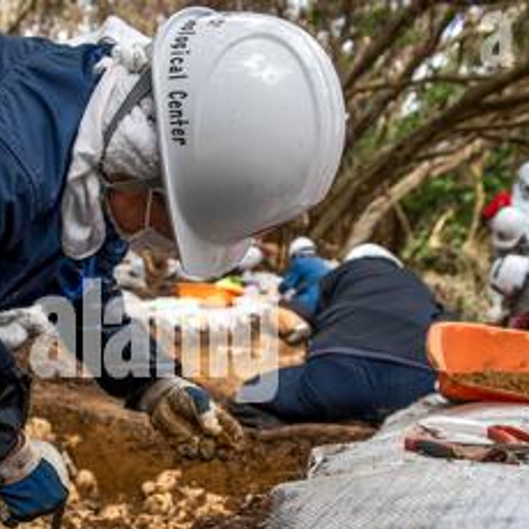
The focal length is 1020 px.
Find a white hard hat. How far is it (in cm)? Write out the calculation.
Pixel: (242, 129)
Opposite edges: (228, 270), (249, 14)
Size in pixels = √((249 - 228)² + (270 - 14)²) = 257 px
True size ≈ 28.9 cm
Distance = focal length × true size / size in pixels = 1020 × 28.9 / 257 = 114.7 cm
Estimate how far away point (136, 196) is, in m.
1.210
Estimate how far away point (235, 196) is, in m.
1.178
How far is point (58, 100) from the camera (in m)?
1.126
